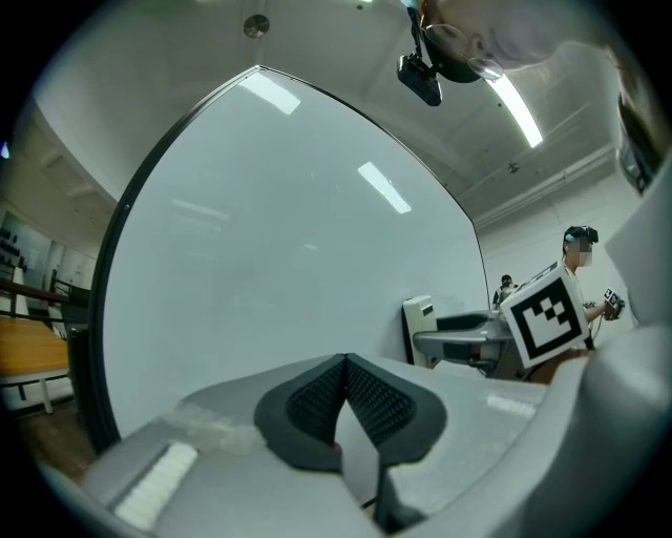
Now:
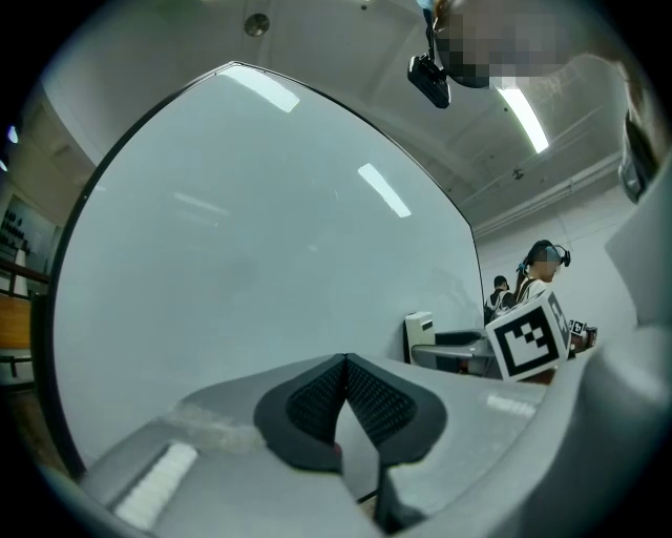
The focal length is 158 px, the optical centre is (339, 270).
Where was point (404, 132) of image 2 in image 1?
[402, 131]
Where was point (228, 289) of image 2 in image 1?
[335, 302]
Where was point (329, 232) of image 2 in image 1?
[389, 247]
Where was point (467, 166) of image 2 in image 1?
[464, 161]
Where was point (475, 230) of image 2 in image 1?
[475, 222]
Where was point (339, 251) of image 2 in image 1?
[398, 262]
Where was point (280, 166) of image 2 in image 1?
[345, 189]
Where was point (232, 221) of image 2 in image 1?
[325, 243]
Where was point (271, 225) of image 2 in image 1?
[353, 245]
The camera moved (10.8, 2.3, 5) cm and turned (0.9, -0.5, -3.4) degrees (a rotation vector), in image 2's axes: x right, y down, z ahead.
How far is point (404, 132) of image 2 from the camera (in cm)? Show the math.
Same point in image 1: (402, 131)
Lens distortion: too large to triangulate
Depth ≈ 160.9 cm
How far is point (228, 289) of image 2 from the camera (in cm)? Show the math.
Same point in image 1: (335, 302)
Lens distortion: too large to triangulate
Depth ≈ 14.4 cm
